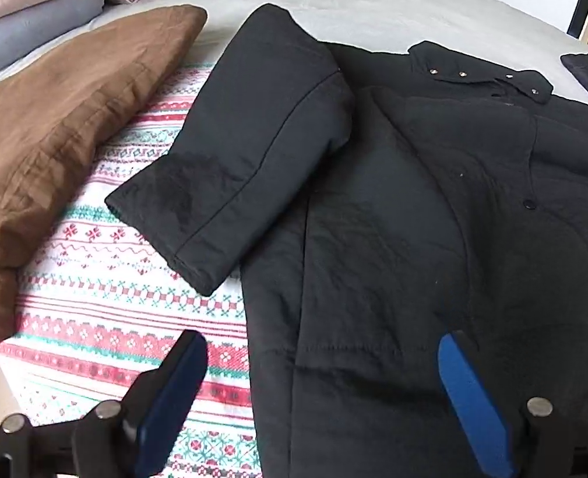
**Question:** Is the large black coat at x=453, y=226 nearer the camera than the brown folded cover at x=45, y=139, or is it the reverse? Reply in plain English.
**Answer:** The large black coat is nearer the lens.

**Question:** Distance of the brown folded cover at x=45, y=139 relative to the patterned blanket at x=115, y=273? Use cm. Reply in plain English.
**Answer:** roughly 18.7 cm

**Question:** Point x=67, y=282 is how far from the camera? Use cm. Reply in plain English.
**Answer:** 26.1 cm or so.

**Question:** Depth estimate for the patterned blanket at x=115, y=273, please. Use cm. Reply in plain English.
**Answer:** Close to 26.6 cm.

**Question:** point x=382, y=475 vs point x=385, y=34, which is further away
Reply in plain English.
**Answer:** Point x=385, y=34, it's more distant.

**Question:** What's the length of the vector from the large black coat at x=453, y=226 to point x=162, y=111? Use cm. Reply in plain English.
**Answer:** The distance is about 34.8 cm.

**Question:** Give me the range from the camera to point x=162, y=111. Use cm. Reply in plain English.
**Answer:** Its depth is about 39.6 cm.

**Question:** Depth reading at point x=288, y=302? Use cm. Reply in plain English.
**Answer:** Depth: 21.2 cm.

